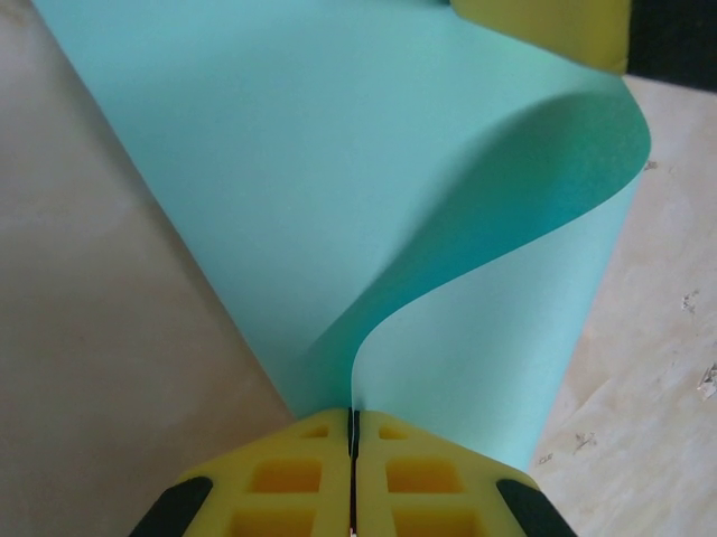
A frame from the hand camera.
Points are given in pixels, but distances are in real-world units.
The point at <195, 90> and the point at <164, 335> are 0.040 metres apart.
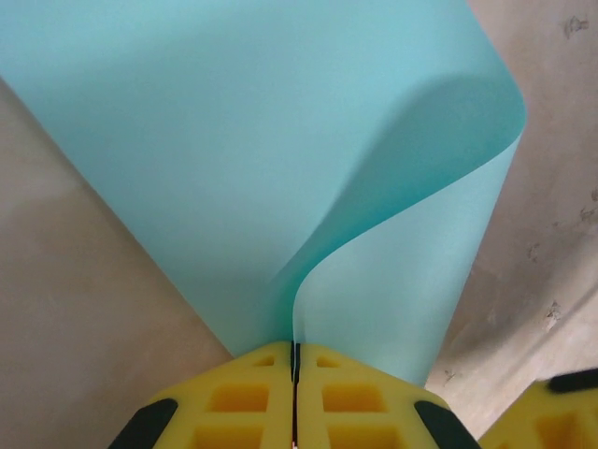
The point at <461, 378> and the point at <168, 171> are 0.128 metres apart.
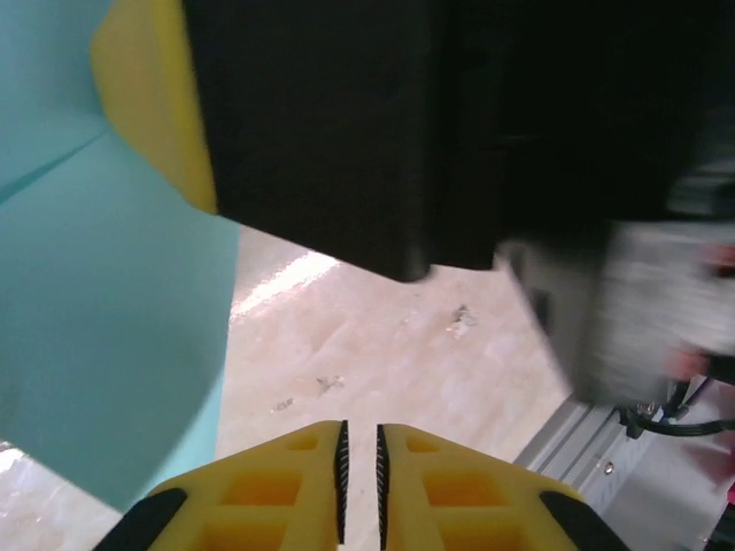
The point at <240, 110> and the point at <435, 336> are 0.129 metres apart.
